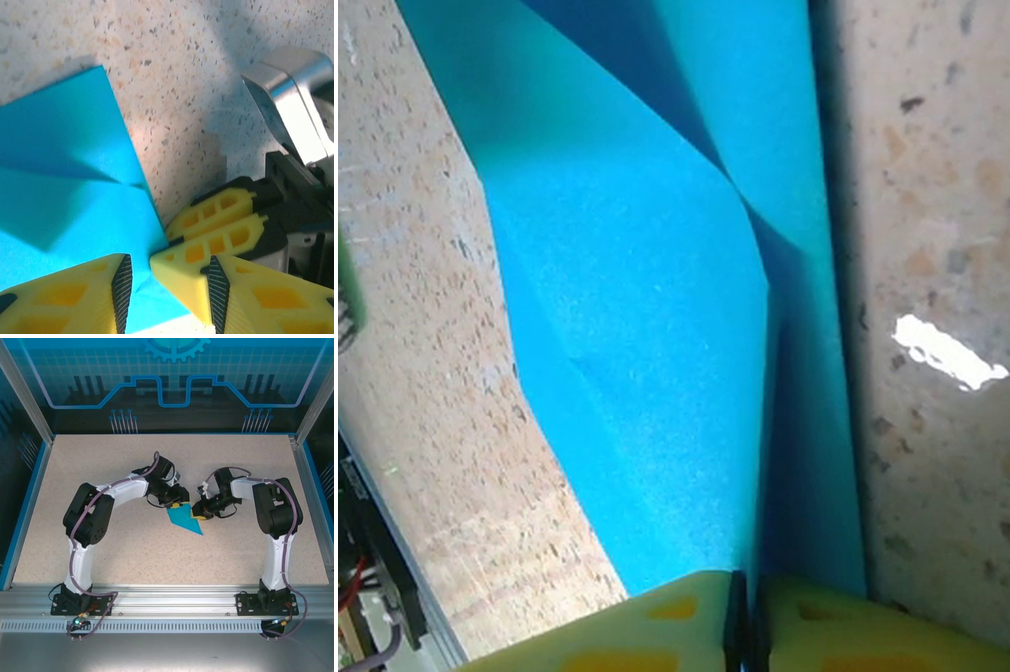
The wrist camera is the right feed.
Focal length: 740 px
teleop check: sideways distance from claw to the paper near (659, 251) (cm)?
1.1 cm to the left

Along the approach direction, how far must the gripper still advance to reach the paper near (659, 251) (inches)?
0.6 in

